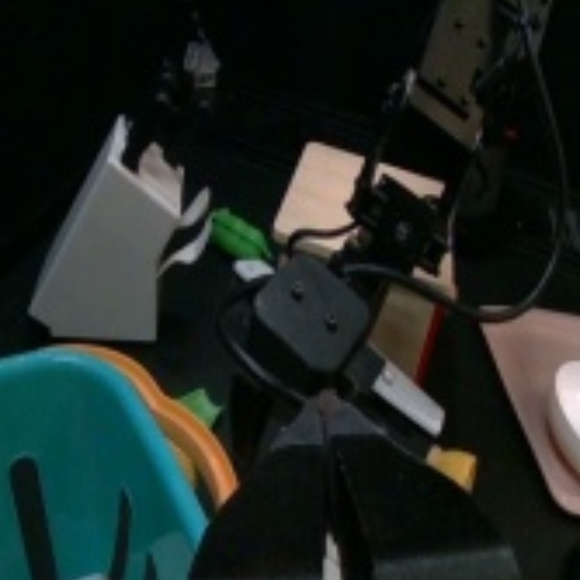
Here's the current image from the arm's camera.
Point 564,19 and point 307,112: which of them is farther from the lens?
point 307,112
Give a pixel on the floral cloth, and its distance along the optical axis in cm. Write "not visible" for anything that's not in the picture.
not visible
